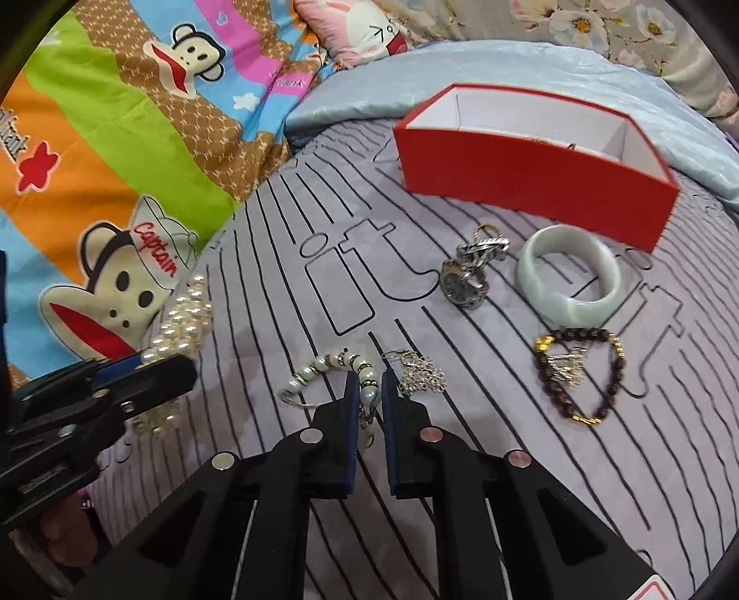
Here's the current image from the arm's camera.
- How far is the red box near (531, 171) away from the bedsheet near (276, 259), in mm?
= 216
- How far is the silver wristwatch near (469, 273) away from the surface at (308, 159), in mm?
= 304
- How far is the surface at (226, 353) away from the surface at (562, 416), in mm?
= 225
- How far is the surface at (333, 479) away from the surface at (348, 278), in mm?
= 154
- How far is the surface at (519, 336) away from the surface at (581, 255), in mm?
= 83
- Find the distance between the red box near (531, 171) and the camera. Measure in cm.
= 16.2
